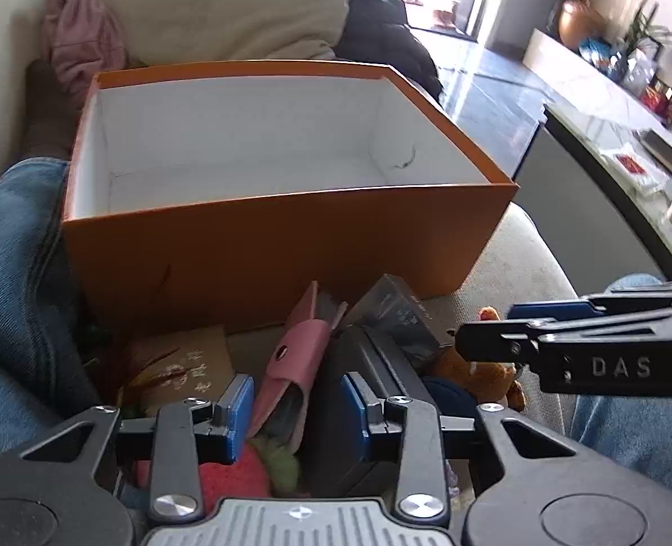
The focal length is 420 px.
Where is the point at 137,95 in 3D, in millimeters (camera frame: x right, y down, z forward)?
(-179, -165, 330)

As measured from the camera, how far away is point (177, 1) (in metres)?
0.50

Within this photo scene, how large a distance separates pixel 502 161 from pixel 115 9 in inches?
53.60

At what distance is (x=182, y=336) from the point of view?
246 mm

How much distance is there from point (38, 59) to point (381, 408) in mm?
608

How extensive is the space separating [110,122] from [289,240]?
24.0cm

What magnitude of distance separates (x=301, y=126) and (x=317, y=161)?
1.83 inches

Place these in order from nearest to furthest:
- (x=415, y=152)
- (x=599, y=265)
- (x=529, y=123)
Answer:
1. (x=415, y=152)
2. (x=599, y=265)
3. (x=529, y=123)

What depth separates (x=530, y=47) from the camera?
238.2 cm

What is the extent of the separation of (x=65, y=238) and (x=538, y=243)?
0.48 m

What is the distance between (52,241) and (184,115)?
0.659 feet

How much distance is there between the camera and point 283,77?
0.37m

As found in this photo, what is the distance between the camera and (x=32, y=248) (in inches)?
7.94

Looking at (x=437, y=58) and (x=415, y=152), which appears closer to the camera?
(x=415, y=152)

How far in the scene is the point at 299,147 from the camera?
17.51 inches

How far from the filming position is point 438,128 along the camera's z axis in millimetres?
354

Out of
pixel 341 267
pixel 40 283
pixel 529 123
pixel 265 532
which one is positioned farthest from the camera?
pixel 529 123

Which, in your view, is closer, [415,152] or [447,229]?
[447,229]

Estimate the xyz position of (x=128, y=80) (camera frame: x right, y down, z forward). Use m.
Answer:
(-0.183, -0.176, 0.316)

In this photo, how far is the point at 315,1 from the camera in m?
0.57

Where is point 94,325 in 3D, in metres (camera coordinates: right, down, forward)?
(-0.151, 0.033, 0.232)

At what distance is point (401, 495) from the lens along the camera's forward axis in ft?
0.21

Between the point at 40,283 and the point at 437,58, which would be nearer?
the point at 40,283
